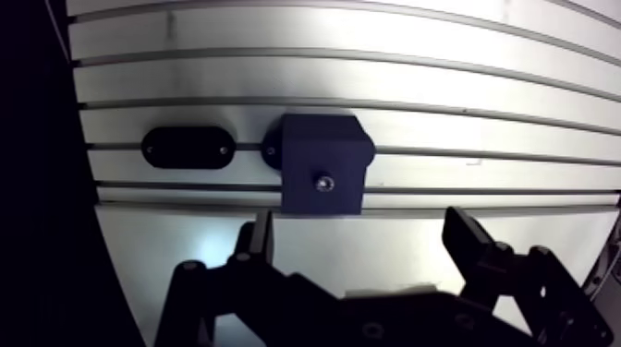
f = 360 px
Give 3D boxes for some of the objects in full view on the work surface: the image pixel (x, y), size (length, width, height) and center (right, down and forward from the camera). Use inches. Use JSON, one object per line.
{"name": "black oval plate", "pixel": [211, 148], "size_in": [4.1, 1.6, 0.8], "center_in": [-5.1, -1.1, 13.9]}

